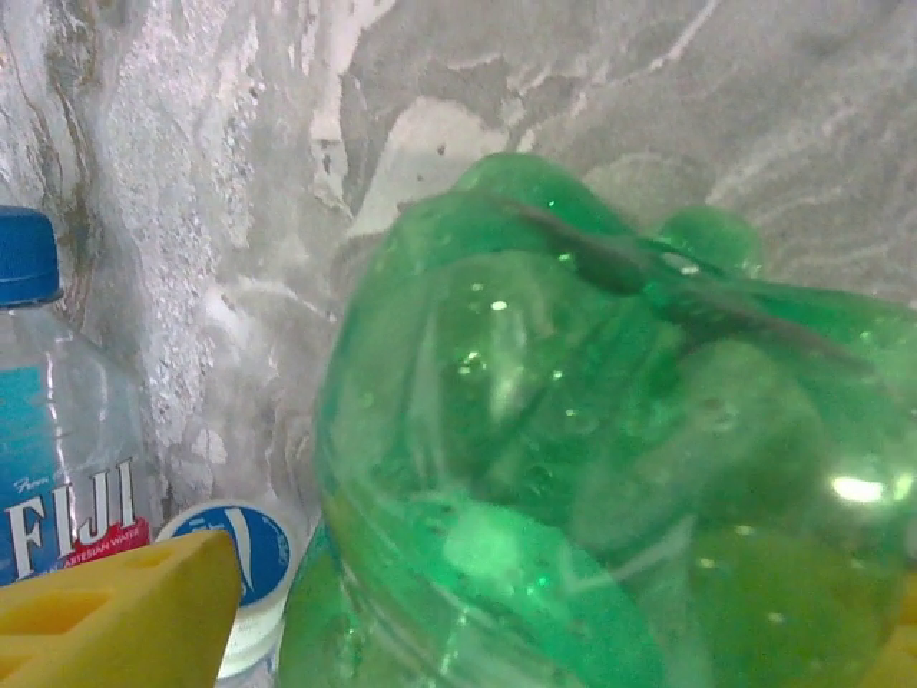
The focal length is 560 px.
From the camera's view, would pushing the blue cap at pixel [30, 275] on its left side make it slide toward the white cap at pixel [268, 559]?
yes
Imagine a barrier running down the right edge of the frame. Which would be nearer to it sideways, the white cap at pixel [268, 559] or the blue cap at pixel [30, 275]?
the white cap
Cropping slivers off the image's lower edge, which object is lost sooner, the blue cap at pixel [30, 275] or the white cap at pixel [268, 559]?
the white cap
